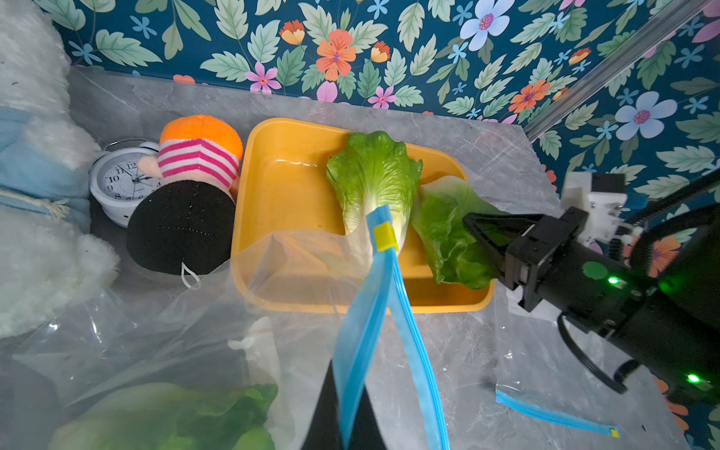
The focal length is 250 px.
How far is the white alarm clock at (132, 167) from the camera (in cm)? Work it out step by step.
True span ≈ 9.4 cm
Opposite edges: (101, 206), (153, 142)
Span in the image = √((153 - 101)² + (206 - 142)²) = 82 px
Depth = focal length × true span / span in the image = 250 × 9.4 / 82 = 28.7 cm
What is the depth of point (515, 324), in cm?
42.5
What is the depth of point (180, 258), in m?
0.25
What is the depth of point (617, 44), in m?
0.52
